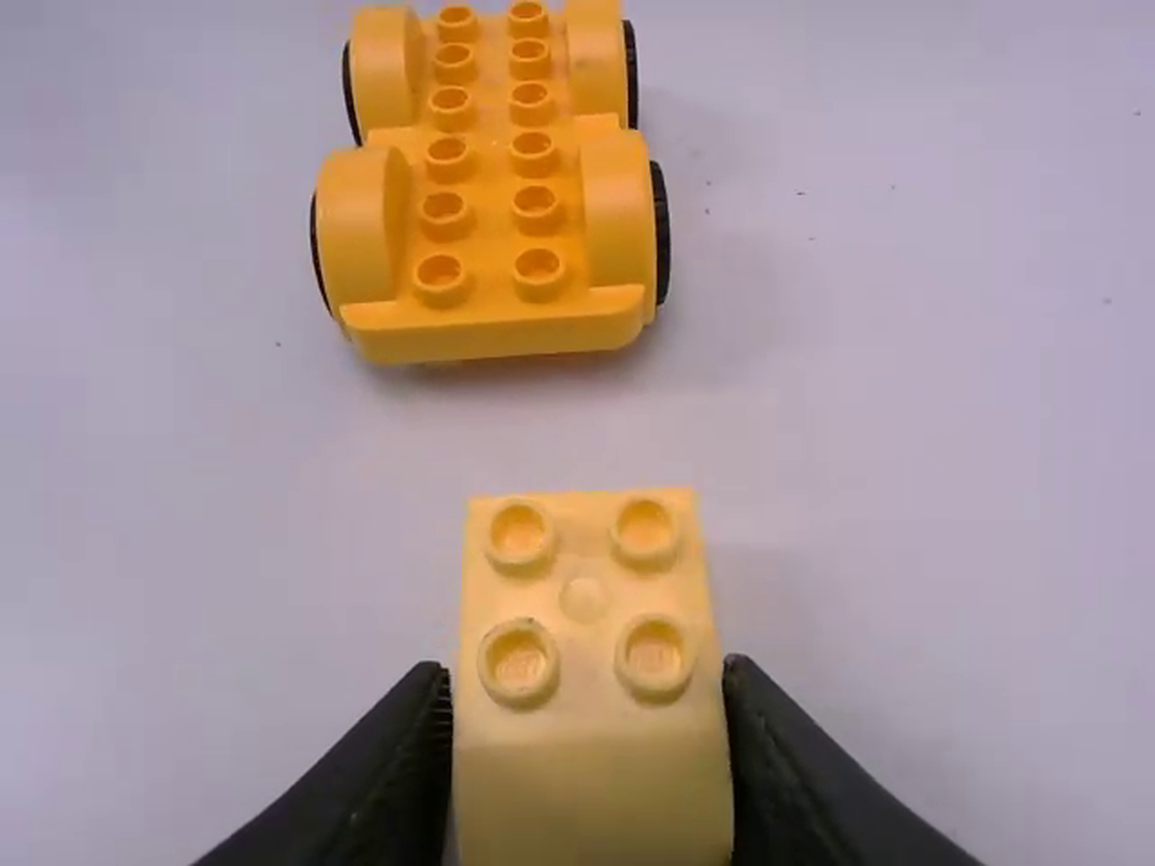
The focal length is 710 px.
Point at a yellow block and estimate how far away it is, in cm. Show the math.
Location: (591, 758)
Edges: (457, 677), (719, 677)
Size in pixels = 719 - 457 = 262 px
Actual size ~ 3.2 cm
Depth = focal length * actual size / size in pixels = 710 * 3.2 / 262 = 8.7 cm
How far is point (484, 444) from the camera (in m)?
0.126
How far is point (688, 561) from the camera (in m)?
0.096
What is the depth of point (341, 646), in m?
0.108
